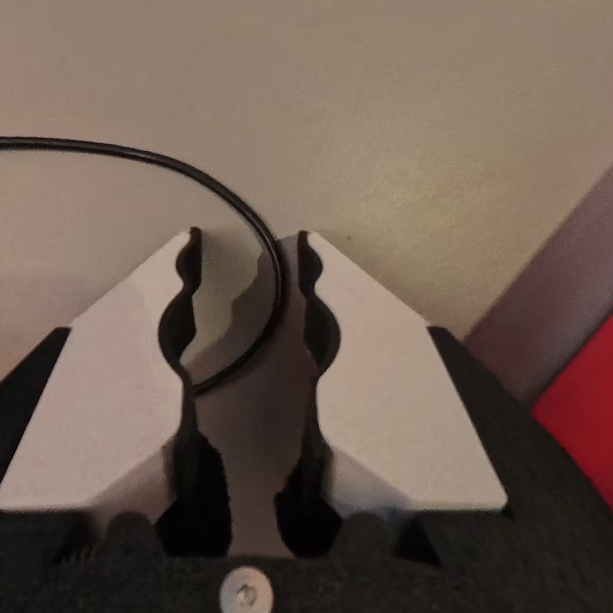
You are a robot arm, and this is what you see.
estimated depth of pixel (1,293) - 14.3 cm
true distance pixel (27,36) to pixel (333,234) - 12.1 cm
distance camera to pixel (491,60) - 16.0 cm
